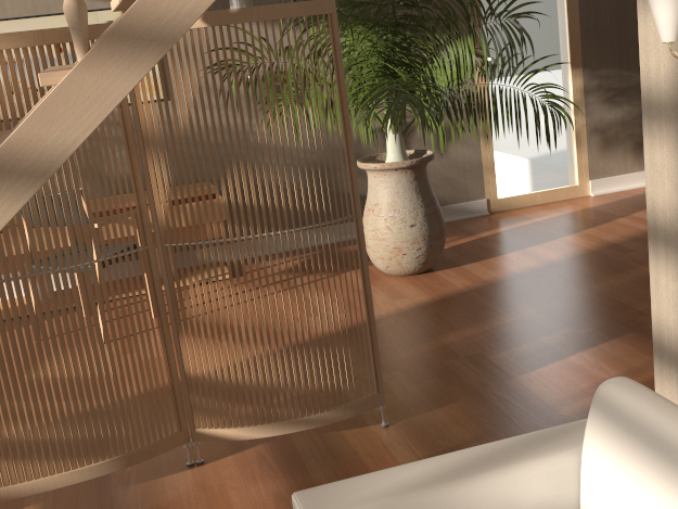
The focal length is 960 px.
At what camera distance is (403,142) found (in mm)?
5870

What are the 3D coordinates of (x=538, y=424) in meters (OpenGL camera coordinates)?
(0.76, -0.65, -3.61)

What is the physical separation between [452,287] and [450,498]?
3560 millimetres

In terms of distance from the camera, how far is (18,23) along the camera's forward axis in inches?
249

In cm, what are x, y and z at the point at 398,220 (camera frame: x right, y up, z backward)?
(36, 20, -573)

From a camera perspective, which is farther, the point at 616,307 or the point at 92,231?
the point at 616,307

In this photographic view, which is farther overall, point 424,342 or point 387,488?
point 424,342

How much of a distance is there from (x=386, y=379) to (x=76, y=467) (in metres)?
1.42

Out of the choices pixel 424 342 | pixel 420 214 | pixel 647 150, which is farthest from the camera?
pixel 420 214

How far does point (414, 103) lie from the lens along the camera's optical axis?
4.87 metres

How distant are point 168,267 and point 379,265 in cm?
255

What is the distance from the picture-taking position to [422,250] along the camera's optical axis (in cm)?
577

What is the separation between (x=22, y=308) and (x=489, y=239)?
12.8 ft

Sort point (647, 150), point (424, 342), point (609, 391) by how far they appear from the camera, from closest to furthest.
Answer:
point (609, 391), point (647, 150), point (424, 342)

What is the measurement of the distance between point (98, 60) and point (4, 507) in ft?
6.81

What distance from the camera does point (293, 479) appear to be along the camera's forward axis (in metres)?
3.47

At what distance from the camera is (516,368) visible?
4.20 metres

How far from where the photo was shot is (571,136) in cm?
746

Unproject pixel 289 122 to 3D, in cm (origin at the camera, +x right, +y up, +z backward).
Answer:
(-35, 94, -688)

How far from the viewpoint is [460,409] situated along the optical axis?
3854mm

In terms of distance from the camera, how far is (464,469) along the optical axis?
211 centimetres

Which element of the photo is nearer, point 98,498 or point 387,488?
point 387,488

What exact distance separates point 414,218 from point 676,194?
3.35 m
